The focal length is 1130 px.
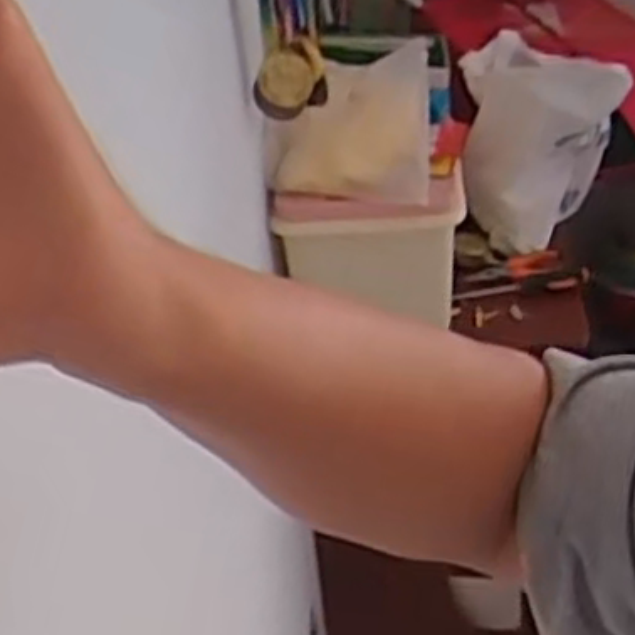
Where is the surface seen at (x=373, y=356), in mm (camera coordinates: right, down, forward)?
(20, 14, 394)

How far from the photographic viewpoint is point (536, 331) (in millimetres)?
1527

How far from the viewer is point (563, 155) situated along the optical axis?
1.584 meters

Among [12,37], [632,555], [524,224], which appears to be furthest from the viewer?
[524,224]

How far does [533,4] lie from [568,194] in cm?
36.4

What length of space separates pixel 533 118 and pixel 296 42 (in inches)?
15.53

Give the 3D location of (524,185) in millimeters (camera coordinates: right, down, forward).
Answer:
(293, -185, 1616)

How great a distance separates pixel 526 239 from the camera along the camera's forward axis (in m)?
1.694

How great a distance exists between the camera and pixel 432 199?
1378 mm

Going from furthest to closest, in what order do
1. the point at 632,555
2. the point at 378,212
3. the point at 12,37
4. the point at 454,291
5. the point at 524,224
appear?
the point at 524,224 → the point at 454,291 → the point at 378,212 → the point at 632,555 → the point at 12,37

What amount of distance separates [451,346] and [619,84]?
1152 millimetres

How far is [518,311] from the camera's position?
1533 millimetres

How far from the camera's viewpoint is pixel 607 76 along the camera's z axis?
1.478m

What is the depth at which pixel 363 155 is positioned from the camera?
1.390 metres

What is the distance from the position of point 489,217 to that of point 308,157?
0.385 metres

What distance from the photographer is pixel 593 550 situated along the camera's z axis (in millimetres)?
397

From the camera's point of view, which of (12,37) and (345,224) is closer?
(12,37)

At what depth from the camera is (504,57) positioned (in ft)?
5.231

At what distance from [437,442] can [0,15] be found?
0.229 metres

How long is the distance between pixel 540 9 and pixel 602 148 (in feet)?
1.162

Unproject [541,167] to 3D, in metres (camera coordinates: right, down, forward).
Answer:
(0.312, -0.208, 1.592)

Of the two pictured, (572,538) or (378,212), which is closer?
(572,538)
